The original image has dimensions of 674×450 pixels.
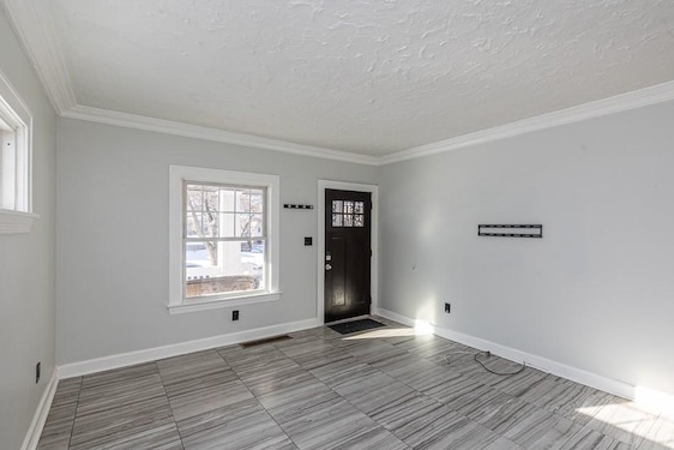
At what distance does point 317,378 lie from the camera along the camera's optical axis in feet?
10.3

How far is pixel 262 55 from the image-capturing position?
7.13ft

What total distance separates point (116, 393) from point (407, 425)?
8.03 ft

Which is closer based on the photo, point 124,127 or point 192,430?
point 192,430

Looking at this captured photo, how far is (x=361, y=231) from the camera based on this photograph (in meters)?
5.13

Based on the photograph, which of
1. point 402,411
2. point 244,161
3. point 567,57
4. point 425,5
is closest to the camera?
point 425,5

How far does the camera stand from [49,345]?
113 inches

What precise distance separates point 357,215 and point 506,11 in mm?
3607

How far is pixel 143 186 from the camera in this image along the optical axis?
139 inches

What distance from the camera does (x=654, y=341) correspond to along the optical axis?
2.54 metres

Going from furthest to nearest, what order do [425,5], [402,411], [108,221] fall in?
[108,221] → [402,411] → [425,5]

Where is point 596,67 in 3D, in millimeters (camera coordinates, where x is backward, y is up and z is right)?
(-2205, 1078, 1786)

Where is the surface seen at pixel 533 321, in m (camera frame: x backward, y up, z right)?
(-3.30, -0.99, 2.02)

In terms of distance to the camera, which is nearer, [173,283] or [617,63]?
[617,63]

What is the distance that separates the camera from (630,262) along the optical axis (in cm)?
266

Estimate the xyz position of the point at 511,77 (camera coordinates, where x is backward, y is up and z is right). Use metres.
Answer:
(-2.38, 1.08, 1.28)

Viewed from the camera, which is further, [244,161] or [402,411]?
[244,161]

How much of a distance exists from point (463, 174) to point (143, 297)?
12.5 feet

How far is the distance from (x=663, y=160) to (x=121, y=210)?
15.8 ft

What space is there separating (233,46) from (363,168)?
10.7ft

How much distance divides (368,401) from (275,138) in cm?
310

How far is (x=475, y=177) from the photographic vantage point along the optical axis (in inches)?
151

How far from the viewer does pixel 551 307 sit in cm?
316
